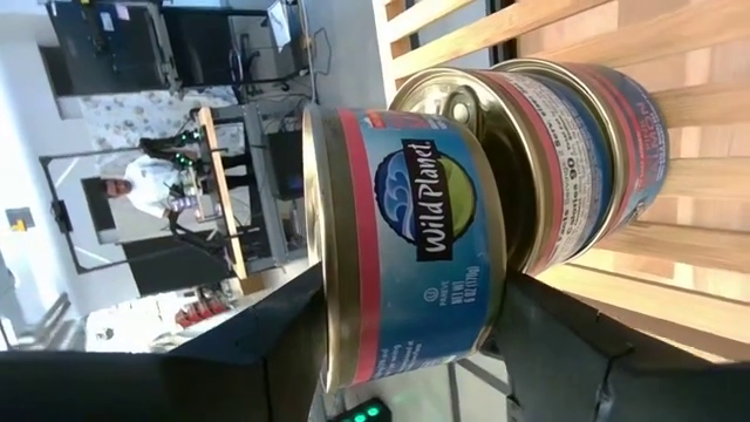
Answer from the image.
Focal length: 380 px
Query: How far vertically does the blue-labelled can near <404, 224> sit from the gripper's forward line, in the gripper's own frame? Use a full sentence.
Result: To line the gripper up with the blue-labelled can near <404, 224> in its own frame, it must move 0.025 m up.
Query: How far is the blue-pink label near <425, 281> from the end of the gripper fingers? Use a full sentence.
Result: The Euclidean distance from the gripper fingertips to the blue-pink label near <425, 281> is 0.025 m.
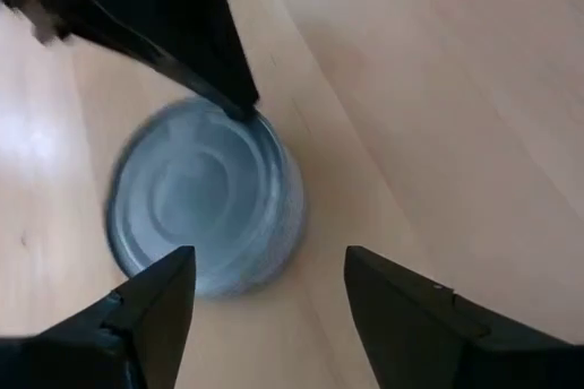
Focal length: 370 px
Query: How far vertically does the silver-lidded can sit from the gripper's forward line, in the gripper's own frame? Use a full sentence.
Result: To line the gripper up with the silver-lidded can in its own frame, it must move 0.006 m up.
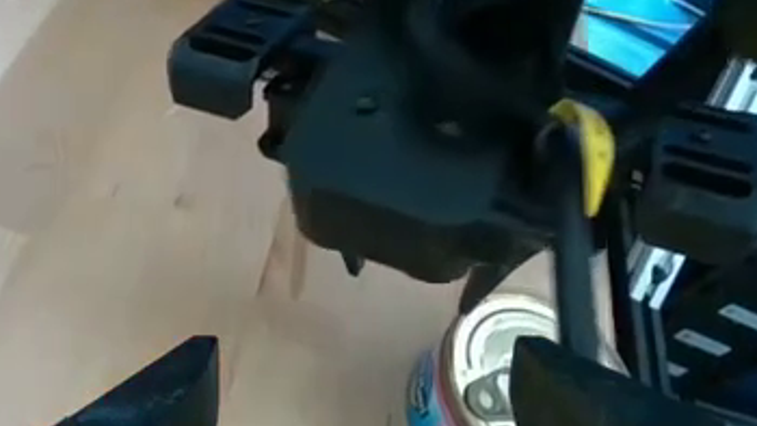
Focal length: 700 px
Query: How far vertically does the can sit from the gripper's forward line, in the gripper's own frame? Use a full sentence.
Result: To line the gripper up with the can in its own frame, it must move 0.092 m down.
